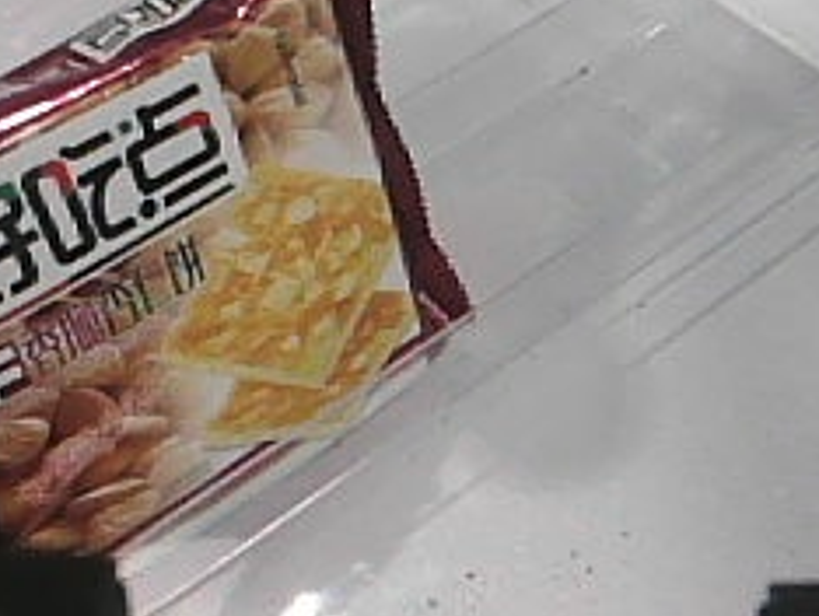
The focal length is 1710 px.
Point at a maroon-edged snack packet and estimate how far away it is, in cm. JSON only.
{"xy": [134, 267], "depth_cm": 38.0}
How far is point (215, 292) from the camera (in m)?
0.397
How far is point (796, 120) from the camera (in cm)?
53.6
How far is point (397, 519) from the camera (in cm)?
43.9
